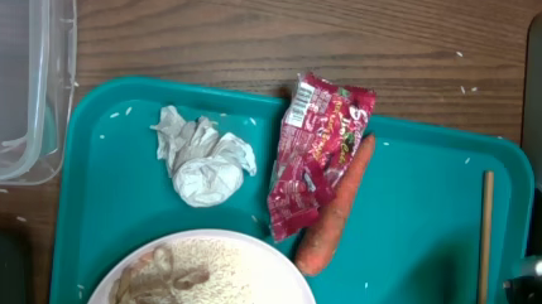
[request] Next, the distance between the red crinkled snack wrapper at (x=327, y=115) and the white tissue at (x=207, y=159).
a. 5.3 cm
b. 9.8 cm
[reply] b
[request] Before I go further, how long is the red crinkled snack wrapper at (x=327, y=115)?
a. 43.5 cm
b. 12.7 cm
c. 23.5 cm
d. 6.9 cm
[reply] b
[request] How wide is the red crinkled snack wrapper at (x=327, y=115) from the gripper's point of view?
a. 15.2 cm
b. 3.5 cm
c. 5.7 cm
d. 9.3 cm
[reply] c
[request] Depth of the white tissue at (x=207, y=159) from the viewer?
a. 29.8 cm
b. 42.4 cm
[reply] a
